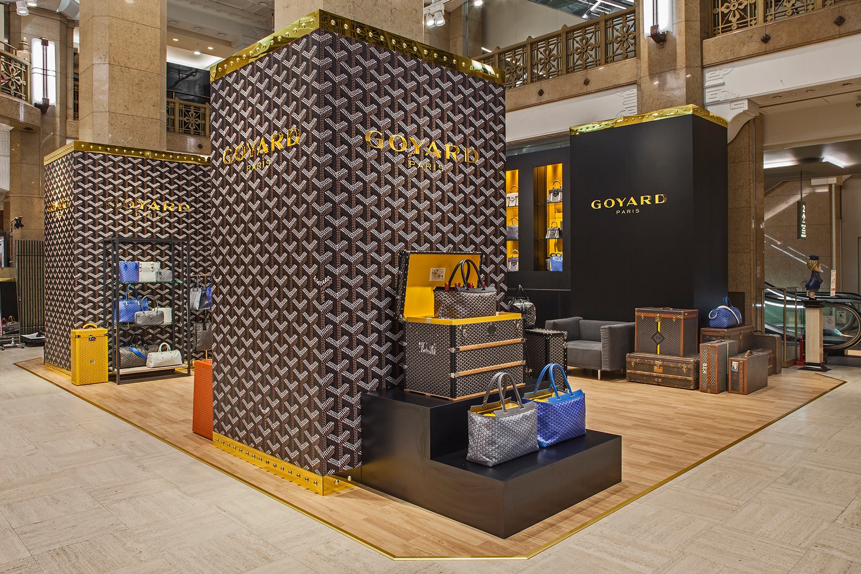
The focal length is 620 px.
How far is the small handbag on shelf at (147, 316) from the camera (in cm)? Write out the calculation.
Edge pixels: (134, 319), (164, 316)
Physical size ≈ 38.5 cm
Apparent size = √((164 - 134)² + (319 - 316)²) = 30 px
Depth = focal length · physical size / apparent size = 620 · 38.5 / 30 = 795.7 cm
